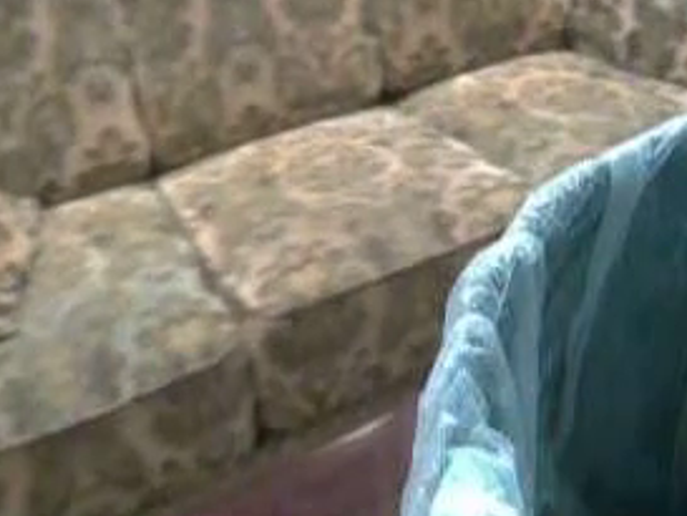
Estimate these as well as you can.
**Tell me the distance between the camera and the spot at [348, 59].**
It's roughly 6.1 feet from the lens.

**What's the depth to the spot at [557, 152]?**
It's about 5.1 feet away.

**Let me check the distance from the spot at [348, 59] to the spot at [557, 152].**
Looks like 1.8 feet.

**From this vantage point, how far off is the spot at [290, 285]?**
Maybe 4.2 feet.

**quick check: the spot at [265, 28] or the spot at [645, 401] closer to cam?**
The nearer one is the spot at [645, 401].

